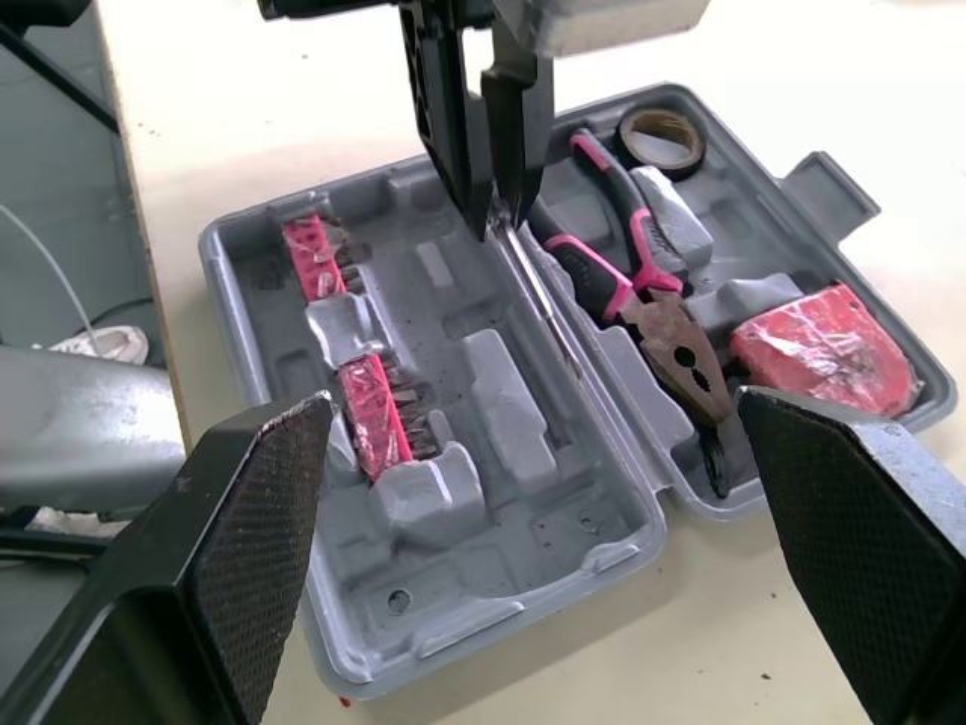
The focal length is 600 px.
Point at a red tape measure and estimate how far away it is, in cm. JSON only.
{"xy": [826, 352], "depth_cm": 22.1}
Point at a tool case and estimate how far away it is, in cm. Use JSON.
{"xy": [559, 499], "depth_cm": 20.7}
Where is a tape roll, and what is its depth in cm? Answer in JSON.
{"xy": [631, 144], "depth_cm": 28.8}
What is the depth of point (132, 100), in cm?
32.8
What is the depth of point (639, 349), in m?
0.234
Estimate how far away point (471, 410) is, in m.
0.225
